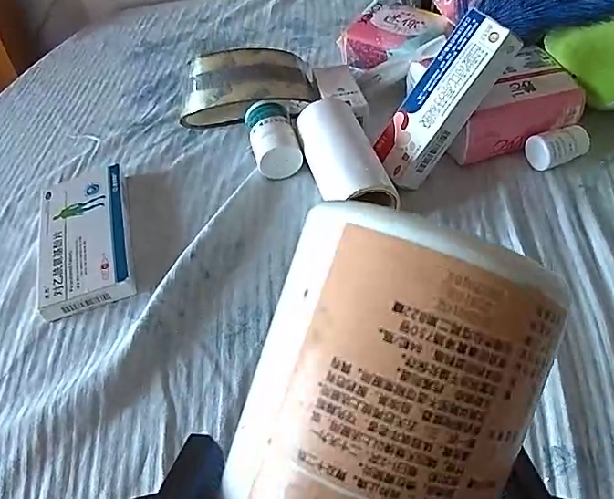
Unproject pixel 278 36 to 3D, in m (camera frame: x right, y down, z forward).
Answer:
(-0.032, -0.222, 0.555)

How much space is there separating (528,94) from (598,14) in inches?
3.80

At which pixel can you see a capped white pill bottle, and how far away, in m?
[387, 418], 0.078 m

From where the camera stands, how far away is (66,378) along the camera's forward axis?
32.8 cm

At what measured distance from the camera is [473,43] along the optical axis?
0.348 m

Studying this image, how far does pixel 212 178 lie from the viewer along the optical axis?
427 millimetres

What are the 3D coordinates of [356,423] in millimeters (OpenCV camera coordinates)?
(7, 25, 79)

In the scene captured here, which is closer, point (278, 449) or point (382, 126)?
point (278, 449)

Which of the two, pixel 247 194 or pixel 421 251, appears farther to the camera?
pixel 247 194

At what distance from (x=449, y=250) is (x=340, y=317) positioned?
19mm

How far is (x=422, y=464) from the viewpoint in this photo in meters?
0.077

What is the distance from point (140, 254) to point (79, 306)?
0.189 feet

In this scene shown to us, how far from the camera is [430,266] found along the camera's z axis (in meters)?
0.079

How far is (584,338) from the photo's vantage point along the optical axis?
31.2 cm

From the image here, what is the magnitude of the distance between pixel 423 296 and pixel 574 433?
0.255 meters

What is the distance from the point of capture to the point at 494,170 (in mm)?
406

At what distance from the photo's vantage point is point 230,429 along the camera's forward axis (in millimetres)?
301

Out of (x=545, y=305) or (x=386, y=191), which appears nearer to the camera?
(x=545, y=305)
